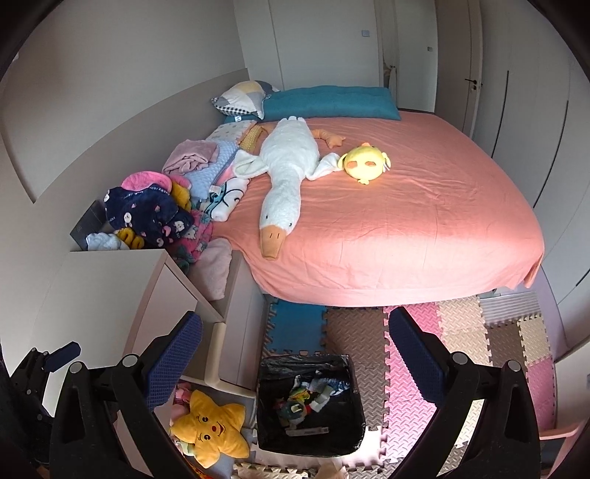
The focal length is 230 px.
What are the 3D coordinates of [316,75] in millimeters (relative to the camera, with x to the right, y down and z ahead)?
(247, -2037, 2095)

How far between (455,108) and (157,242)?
3006mm

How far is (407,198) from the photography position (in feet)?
2.688

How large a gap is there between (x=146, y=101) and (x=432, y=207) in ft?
4.550

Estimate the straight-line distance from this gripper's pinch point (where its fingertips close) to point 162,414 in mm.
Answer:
431

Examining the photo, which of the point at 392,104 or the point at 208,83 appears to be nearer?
the point at 208,83

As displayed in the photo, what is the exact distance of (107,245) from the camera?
0.476 meters

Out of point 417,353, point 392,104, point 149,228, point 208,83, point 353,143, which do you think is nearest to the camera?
point 417,353

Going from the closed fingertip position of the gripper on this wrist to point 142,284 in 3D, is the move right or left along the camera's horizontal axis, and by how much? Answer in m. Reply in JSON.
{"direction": "left", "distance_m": 0.275}

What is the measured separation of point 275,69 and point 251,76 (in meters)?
0.297

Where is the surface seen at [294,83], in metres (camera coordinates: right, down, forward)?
(-0.006, -1.959, 2.187)

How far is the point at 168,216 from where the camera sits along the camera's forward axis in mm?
590

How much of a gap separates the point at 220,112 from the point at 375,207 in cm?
148.6

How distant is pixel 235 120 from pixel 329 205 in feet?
4.108

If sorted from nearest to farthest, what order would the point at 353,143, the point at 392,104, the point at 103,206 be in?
the point at 103,206 → the point at 353,143 → the point at 392,104

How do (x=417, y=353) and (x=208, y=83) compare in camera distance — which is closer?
(x=417, y=353)

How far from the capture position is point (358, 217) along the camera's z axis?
779mm

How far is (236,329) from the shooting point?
28.14 inches

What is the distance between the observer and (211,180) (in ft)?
2.752

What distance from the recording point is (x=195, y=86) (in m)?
1.141

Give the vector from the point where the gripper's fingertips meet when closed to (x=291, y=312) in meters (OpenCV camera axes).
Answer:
(-0.021, 0.278, 0.945)

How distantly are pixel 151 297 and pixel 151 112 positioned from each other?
0.995m

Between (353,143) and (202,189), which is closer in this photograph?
(202,189)

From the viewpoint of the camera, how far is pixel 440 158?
100.0 centimetres

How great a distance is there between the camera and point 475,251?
2.246 ft

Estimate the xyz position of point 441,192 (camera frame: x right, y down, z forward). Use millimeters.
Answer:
(640, -242, 821)

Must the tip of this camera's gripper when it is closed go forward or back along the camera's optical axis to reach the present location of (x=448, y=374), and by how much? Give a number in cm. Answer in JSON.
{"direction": "back", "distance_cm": 7.1}
